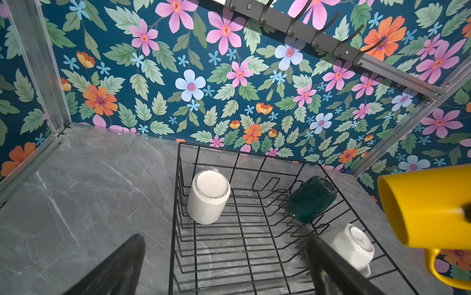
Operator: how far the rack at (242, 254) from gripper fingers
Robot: About 321 millimetres.
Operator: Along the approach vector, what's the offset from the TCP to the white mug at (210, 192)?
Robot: The white mug at (210, 192) is 196 millimetres ahead.
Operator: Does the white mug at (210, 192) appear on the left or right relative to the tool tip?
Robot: Should be left.
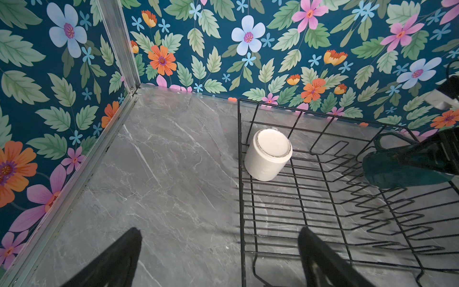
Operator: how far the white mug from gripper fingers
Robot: About 233 millimetres.
